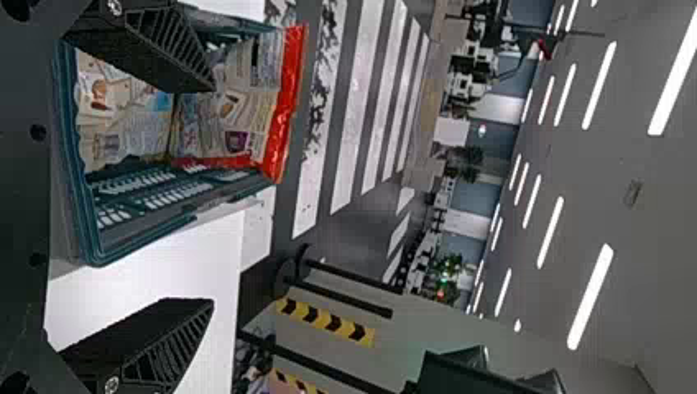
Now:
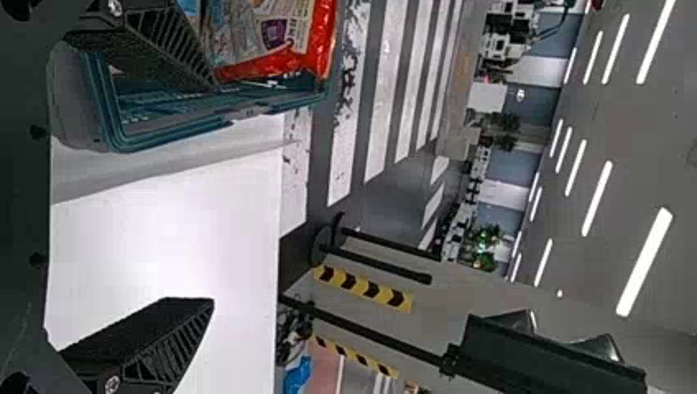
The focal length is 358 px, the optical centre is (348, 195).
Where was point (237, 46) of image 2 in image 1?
[204, 143]
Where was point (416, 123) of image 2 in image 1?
[383, 155]
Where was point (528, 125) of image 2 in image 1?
[490, 158]
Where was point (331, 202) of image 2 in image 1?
[296, 234]
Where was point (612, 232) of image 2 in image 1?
[563, 265]
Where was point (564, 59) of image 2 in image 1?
[522, 99]
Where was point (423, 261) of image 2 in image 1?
[385, 294]
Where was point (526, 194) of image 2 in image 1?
[488, 224]
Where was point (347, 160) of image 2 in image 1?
[314, 192]
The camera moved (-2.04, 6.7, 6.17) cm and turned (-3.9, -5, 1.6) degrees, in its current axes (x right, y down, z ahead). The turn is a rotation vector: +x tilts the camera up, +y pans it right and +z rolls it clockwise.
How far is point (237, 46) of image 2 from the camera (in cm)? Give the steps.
Match in image 1: (204, 143)
Lens distortion: small
Corrected for the turn = (204, 143) rotated by (3.9, 5, -1.6) degrees = (236, 123)
Parallax in y = 123 − 46 = 77 px
Pixels from centre = 123 − 195 = -72 px
Depth = (focal length × move down − pixels from centre × move ahead) / parallax = (358 × 6.7 − (-72) × 6.17) / 77 = (2398.6 − (-444.24)) / 77 = 2842.84 / 77 = 36.9 cm
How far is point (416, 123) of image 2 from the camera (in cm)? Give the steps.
Match in image 1: (383, 155)
Lens distortion: small
Corrected for the turn = (383, 155) rotated by (3.9, 5, -1.6) degrees = (414, 128)
Parallax in y = 128 − 123 = 5 px, too small to triangulate
Depth ≈ 472.6 cm
